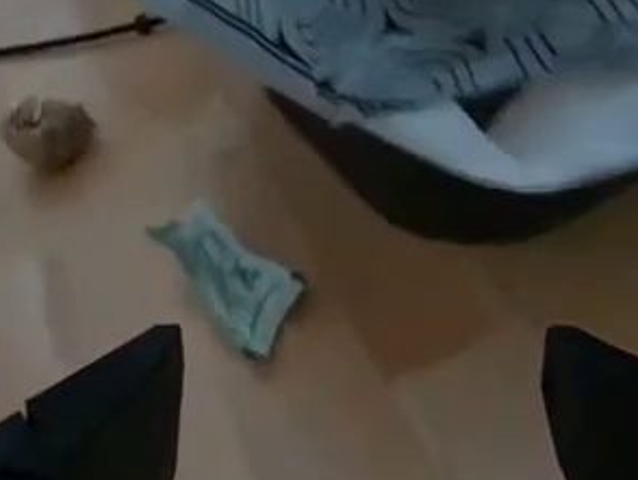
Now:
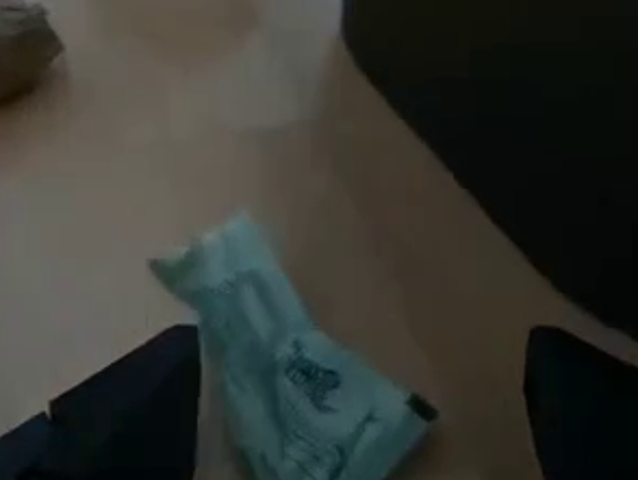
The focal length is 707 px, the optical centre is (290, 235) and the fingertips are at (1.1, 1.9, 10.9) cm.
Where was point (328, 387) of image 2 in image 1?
[254, 278]
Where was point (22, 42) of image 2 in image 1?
[71, 128]
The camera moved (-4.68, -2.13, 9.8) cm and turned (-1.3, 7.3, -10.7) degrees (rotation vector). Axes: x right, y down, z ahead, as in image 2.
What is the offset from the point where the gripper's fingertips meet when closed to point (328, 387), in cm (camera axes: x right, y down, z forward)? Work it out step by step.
Match in image 1: (254, 278)
Lens distortion: small
With the camera's turn undone = (254, 278) rotated by (1.3, -7.3, 10.7) degrees = (157, 247)
Parallax in x = 157 - 328 = -171 px
Pixels from centre = 157 - 290 = -133 px
Depth = (focal length * move right - pixels from centre * move ahead) / parallax = (707 * (-4.68) - (-133) * 9.8) / (-171) = (-3308.76 - (-1303.4)) / (-171) = -2005.36 / (-171) = 11.7 cm
Right of the camera = (x - centre x) * depth / focal length = (328 - 290) * 11.7 / 707 = 0.6 cm
Down from the camera = (y - centre y) * depth / focal length = (387 - 235) * 11.7 / 707 = 2.5 cm
Offset = (right, down, depth) - fingertips = (0.6, 2.5, 11.7) - (1.1, 1.9, 10.9) = (-0.5, 0.6, 0.8) cm
Is that point where the fingertips would close? maybe
